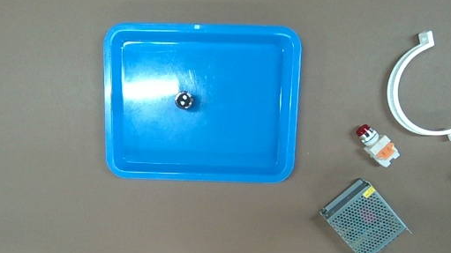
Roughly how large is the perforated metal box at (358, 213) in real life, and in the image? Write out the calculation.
Real size ≈ 12.0 cm
Edge pixels: (341, 193), (384, 245)
Size in the image = √((384 - 341)² + (245 - 193)²) = 67 px
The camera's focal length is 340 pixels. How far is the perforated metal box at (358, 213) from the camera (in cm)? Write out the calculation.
Distance from the camera = focal length × real size / size in the image = 340 × 12.0 / 67 = 60.9 cm
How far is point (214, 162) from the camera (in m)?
0.633
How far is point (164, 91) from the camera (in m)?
0.612
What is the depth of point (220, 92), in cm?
61.1
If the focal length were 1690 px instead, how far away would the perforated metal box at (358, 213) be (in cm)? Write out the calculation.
Distance from the camera = focal length × real size / size in the image = 1690 × 12.0 / 67 = 302.7 cm
